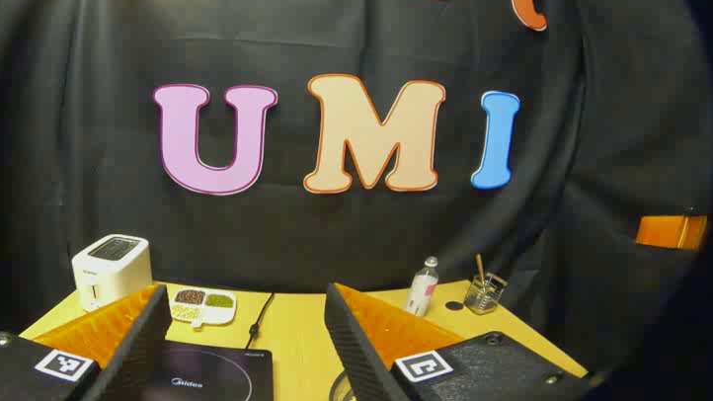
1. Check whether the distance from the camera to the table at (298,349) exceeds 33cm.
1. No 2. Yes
2
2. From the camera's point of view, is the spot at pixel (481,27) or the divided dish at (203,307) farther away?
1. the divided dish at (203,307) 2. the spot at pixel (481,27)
2
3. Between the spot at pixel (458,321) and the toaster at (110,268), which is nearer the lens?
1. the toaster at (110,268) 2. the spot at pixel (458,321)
1
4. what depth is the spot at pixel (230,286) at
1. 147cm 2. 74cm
2
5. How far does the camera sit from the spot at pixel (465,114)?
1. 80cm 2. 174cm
1
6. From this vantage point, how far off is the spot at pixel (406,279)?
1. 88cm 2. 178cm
1
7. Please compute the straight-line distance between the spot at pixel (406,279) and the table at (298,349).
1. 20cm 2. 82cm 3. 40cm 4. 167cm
3
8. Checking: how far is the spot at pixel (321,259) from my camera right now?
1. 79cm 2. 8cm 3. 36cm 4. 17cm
1
